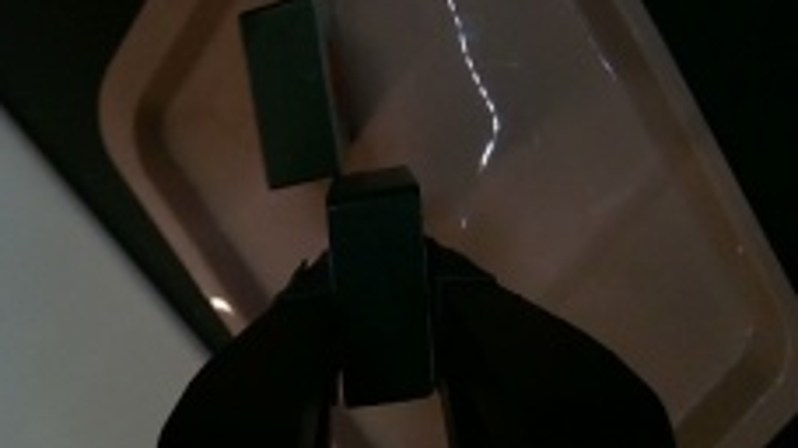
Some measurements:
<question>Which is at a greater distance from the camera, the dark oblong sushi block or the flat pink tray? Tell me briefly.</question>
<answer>The flat pink tray, by depth.</answer>
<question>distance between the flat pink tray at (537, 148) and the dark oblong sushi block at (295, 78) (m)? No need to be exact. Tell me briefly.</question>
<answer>approx 0.09m</answer>
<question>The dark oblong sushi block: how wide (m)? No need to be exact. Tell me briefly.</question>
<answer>0.02m</answer>
